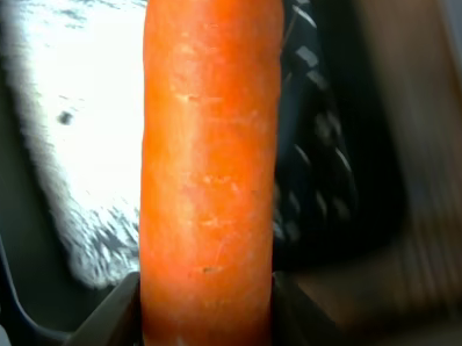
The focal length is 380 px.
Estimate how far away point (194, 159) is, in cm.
7.3
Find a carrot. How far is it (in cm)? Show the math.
Location: (214, 13)
Endpoints: (143, 156), (274, 159)
Size in pixels = sqrt((274 - 143)^2 + (159 - 156)^2) = 131 px
Actual size ≈ 2.7 cm
Depth = focal length * actual size / size in pixels = 380 * 2.7 / 131 = 7.8 cm
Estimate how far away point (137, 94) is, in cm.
20.4
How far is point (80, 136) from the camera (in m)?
0.204
